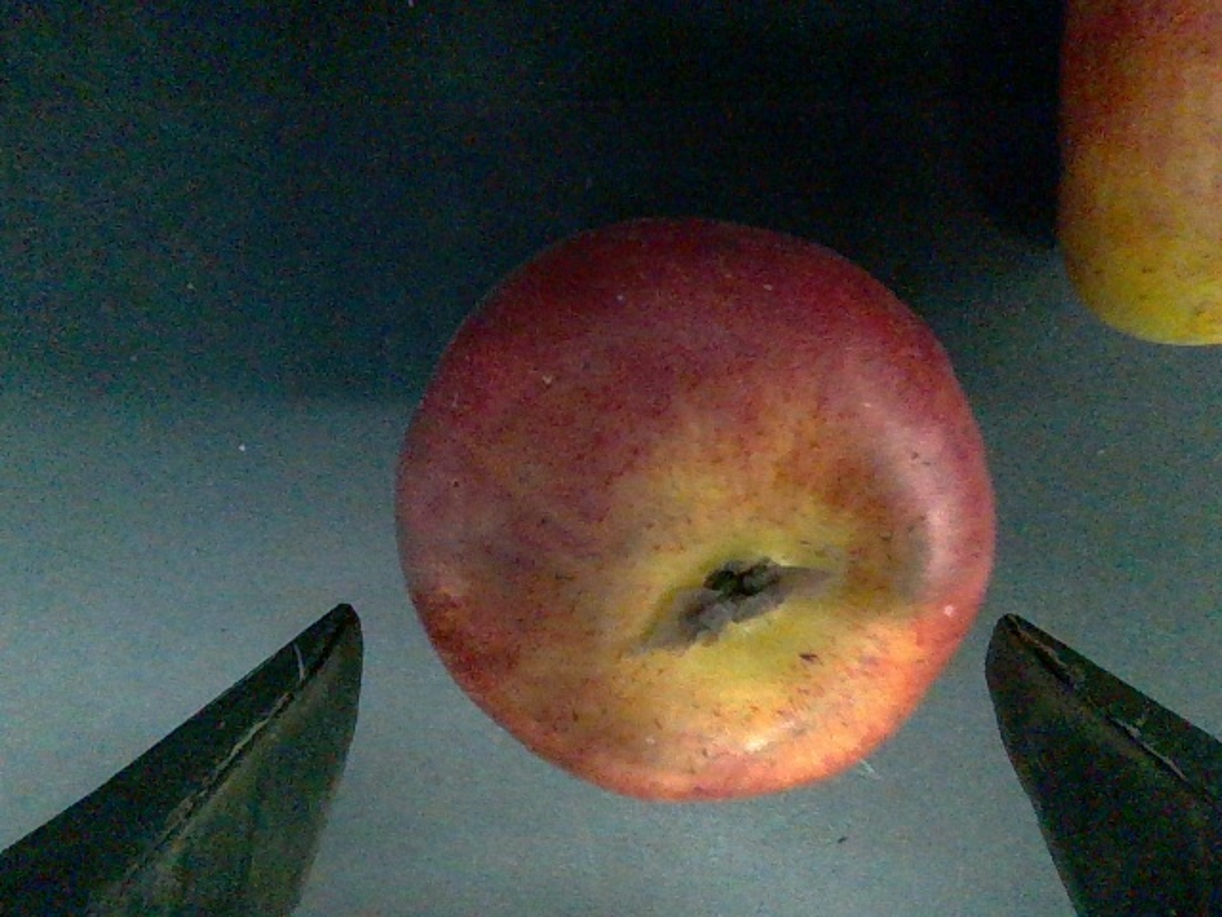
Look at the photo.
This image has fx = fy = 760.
The true width of the apple is 2.6 inches.
